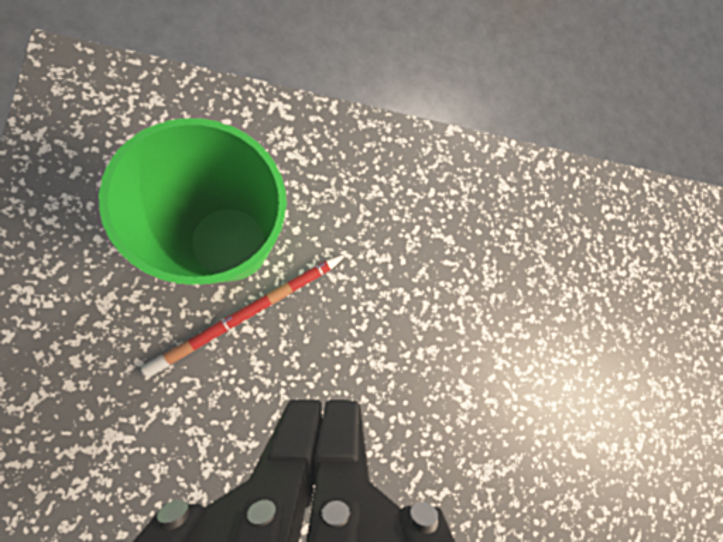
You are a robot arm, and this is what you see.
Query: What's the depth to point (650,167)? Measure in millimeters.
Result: 1495
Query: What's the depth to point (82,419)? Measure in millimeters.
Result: 188
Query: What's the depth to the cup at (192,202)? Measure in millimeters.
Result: 191
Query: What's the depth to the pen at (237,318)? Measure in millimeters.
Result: 206
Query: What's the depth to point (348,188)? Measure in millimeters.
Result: 241
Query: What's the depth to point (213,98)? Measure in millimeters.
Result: 228
